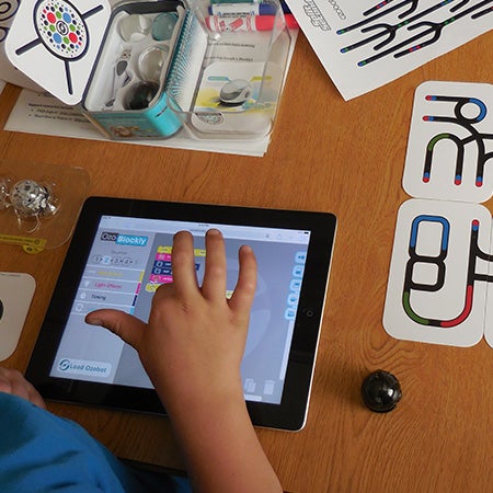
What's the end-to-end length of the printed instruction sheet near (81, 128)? 0.268 m
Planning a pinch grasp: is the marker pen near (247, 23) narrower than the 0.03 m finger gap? yes
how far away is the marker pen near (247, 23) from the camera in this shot 0.989 m
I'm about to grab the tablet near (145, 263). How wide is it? 0.249 m
